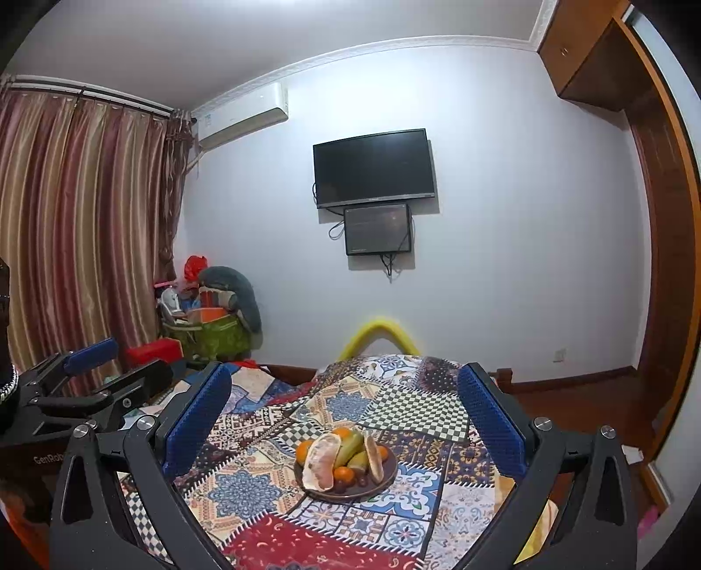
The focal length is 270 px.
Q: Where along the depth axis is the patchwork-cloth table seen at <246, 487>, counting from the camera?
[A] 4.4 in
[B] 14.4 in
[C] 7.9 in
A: B
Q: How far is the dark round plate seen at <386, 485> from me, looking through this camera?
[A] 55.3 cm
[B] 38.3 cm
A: B
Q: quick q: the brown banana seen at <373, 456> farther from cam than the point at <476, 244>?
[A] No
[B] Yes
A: A
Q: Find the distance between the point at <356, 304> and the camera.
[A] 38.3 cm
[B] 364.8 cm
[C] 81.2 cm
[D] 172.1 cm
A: D
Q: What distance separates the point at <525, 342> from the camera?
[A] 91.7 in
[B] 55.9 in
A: B
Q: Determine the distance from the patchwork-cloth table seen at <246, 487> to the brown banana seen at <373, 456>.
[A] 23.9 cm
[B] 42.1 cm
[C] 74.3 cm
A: A
